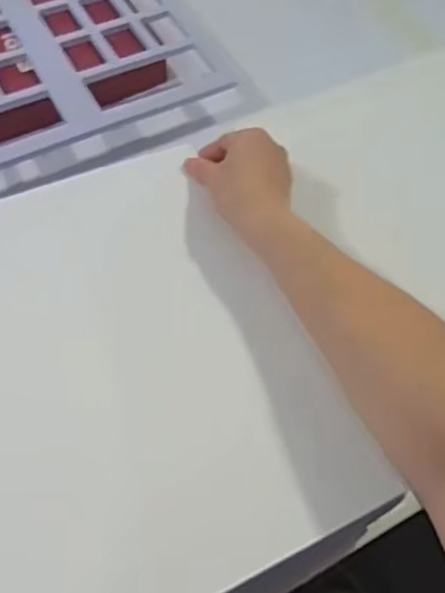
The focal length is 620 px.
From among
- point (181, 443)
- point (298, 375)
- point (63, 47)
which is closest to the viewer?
point (298, 375)

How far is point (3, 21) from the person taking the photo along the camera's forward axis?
69.8 centimetres

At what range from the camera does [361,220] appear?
2.447ft

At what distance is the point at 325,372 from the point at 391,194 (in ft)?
1.280

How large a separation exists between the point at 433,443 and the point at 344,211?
445 millimetres

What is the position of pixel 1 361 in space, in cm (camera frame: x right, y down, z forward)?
(-18.8, 5.4, 53.5)

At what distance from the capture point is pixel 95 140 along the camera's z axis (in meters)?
0.674

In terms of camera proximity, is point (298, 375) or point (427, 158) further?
point (427, 158)

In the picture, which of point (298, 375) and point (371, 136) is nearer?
point (298, 375)

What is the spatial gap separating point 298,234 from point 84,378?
238mm

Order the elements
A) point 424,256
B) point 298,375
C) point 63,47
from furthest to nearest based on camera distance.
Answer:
point 424,256 → point 63,47 → point 298,375

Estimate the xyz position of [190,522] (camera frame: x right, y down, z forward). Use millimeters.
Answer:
(-26, 184, 530)

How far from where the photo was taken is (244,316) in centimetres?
45.8

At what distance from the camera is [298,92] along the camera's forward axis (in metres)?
0.717

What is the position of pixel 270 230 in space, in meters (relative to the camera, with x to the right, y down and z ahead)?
(0.035, -0.049, 0.448)

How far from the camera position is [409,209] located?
2.426 feet

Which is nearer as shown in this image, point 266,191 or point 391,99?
point 266,191

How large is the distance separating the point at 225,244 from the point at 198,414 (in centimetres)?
16.3

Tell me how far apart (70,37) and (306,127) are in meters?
0.294

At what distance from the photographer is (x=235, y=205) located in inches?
18.43

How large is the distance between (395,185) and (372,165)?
0.124 ft

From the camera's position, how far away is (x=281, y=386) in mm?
434

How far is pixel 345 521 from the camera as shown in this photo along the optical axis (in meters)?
0.400
